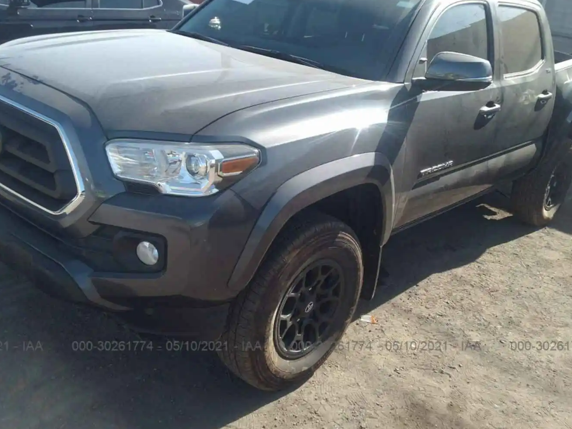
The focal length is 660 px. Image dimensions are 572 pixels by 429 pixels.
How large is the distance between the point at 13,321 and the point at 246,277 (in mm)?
1532

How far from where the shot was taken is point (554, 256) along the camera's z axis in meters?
5.18

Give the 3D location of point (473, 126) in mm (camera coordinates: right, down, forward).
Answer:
(1108, -521, 3919)

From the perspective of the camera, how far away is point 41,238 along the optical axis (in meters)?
2.74

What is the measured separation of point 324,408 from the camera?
3161mm

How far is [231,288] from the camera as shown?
2.66 meters

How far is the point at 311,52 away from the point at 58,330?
200cm

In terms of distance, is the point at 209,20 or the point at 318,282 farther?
the point at 209,20

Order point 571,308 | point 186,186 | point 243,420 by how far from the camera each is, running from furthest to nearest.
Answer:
point 571,308 > point 243,420 > point 186,186

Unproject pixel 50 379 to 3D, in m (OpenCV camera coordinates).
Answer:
(-1.09, 0.76, 3.09)

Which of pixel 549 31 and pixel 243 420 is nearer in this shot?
pixel 243 420

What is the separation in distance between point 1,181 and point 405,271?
2743 mm

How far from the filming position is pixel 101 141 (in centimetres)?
253

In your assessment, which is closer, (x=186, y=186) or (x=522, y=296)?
(x=186, y=186)

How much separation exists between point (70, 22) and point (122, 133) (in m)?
6.31

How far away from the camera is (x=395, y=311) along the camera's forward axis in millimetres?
4085

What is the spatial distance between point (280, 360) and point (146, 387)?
65cm

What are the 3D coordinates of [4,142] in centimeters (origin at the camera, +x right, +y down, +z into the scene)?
(-122, -31, 286)

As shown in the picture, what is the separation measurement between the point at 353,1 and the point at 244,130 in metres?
1.57

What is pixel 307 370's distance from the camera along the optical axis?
3.24 metres

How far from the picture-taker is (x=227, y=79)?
3037 millimetres

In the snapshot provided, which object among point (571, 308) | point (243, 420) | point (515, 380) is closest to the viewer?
point (243, 420)

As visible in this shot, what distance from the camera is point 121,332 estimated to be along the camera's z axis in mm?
3508
